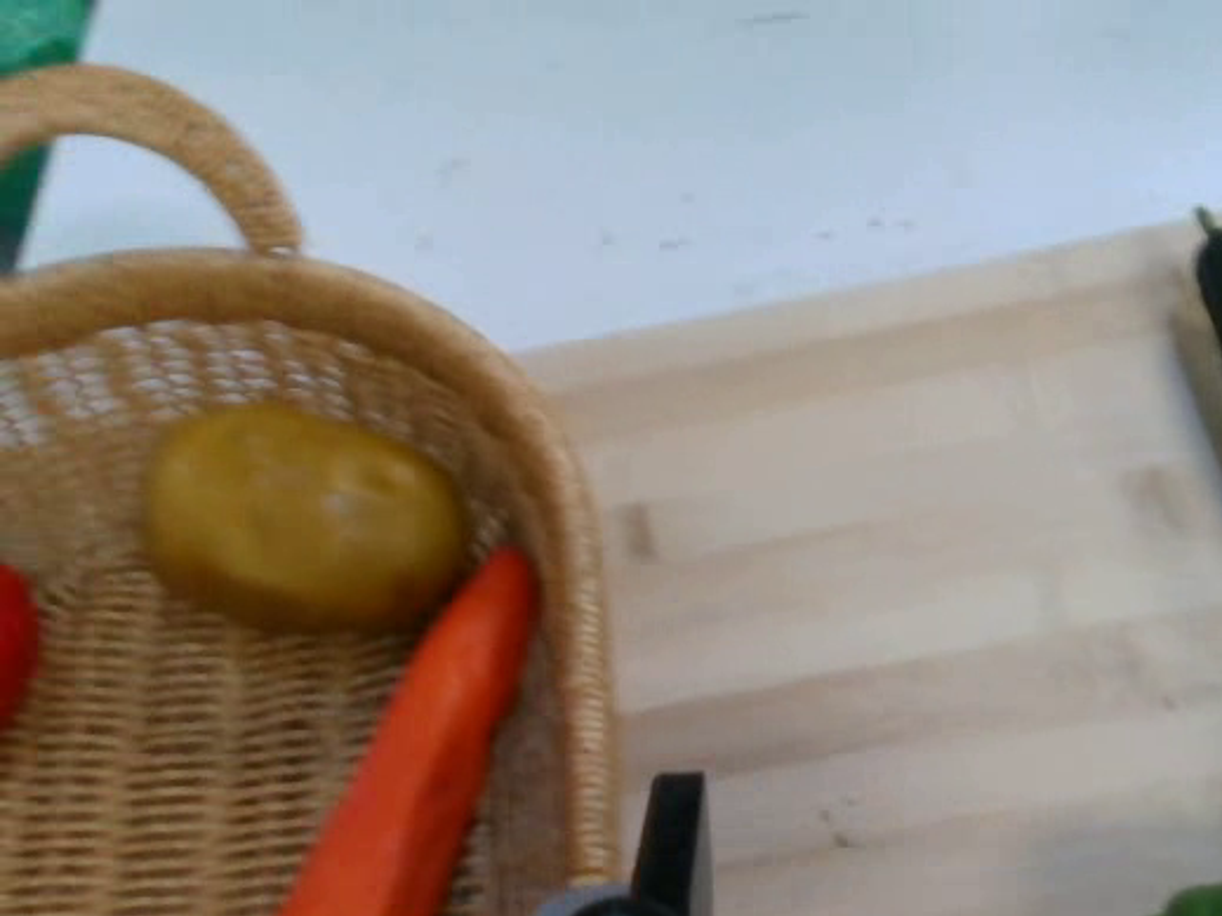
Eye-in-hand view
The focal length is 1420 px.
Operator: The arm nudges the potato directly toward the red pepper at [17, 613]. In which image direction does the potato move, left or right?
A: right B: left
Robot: B
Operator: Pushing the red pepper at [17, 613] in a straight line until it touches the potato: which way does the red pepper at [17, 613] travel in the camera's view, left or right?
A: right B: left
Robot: A
